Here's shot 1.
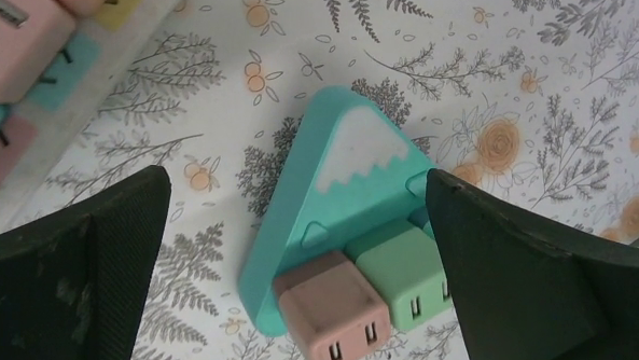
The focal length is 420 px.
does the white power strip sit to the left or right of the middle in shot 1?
left
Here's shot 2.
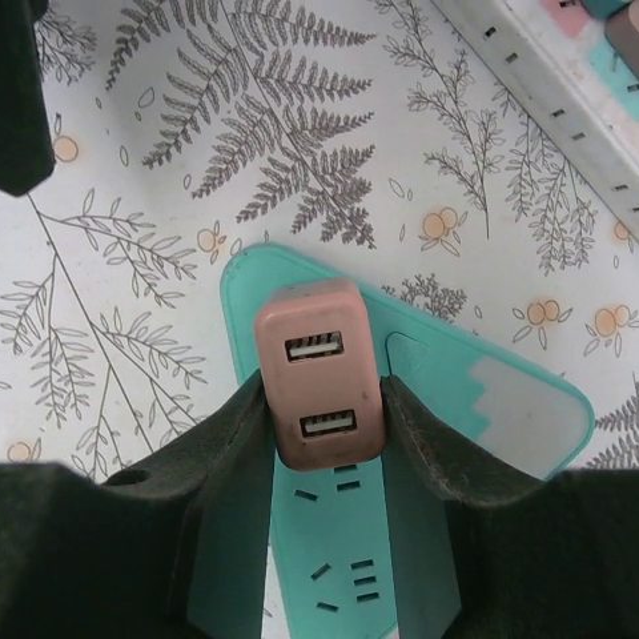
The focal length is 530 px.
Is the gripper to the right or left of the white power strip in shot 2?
left
